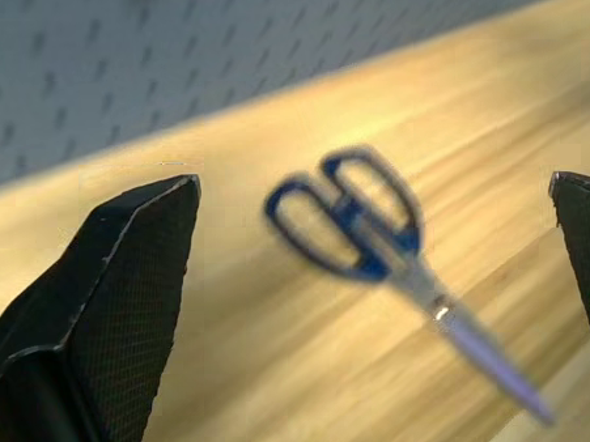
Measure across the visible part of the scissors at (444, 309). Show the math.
Real size ~ 15.2 cm
Edges: (333, 198), (553, 418)
Apparent size = sqrt((553 - 333)**2 + (418 - 198)**2) = 311 px
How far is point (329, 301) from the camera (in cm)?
25.9
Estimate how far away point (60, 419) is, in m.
0.060
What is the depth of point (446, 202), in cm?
31.4
